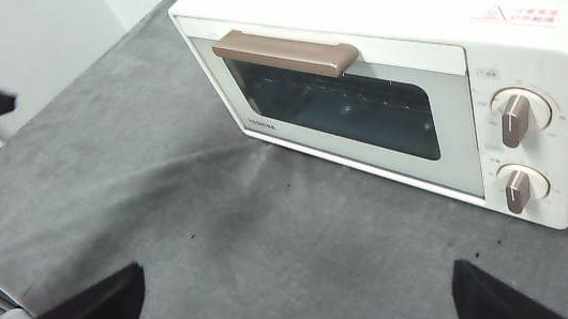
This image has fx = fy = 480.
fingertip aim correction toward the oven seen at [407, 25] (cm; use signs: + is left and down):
(-7.2, -4.0)
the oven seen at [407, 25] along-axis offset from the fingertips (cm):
22.6
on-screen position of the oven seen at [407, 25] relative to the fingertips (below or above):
above
